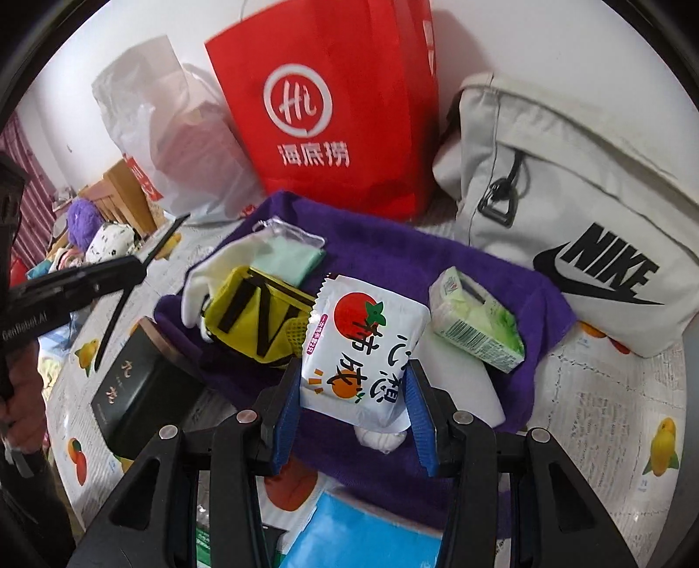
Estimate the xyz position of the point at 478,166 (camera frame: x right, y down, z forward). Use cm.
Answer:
(10.7, -11.3, 19.7)

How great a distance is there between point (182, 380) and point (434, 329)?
0.205m

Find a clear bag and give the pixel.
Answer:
[283,254]

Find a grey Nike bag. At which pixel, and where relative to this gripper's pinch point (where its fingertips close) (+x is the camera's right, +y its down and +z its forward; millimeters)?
[568,197], offset (156, -110, 13)

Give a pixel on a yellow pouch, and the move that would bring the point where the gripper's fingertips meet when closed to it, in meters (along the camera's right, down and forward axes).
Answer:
[257,315], offset (-0.085, -0.021, 0.091)

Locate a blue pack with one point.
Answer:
(362, 538)

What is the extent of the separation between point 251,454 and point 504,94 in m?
0.259

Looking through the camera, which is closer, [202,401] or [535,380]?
[535,380]

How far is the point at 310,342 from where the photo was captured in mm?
110

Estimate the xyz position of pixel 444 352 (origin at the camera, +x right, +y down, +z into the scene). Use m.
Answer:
(0.056, 0.035, 0.161)

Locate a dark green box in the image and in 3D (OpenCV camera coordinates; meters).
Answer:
(130, 385), at (-0.189, 0.074, 0.159)

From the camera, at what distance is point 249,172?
0.348 meters

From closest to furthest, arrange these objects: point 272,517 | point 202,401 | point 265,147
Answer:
1. point 272,517
2. point 202,401
3. point 265,147

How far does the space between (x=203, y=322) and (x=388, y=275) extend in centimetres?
18.0

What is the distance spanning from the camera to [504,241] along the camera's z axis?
20.2 cm

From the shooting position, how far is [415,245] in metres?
0.245

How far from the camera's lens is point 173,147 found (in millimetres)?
255

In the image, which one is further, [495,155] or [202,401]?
[202,401]

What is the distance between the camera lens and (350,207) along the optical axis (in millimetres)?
304

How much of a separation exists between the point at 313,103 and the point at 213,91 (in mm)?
286

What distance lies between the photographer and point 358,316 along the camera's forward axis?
11.4cm

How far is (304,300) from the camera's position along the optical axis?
224 millimetres

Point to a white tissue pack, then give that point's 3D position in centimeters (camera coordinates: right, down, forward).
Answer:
(362,350), at (0.3, 2.2, 10.9)
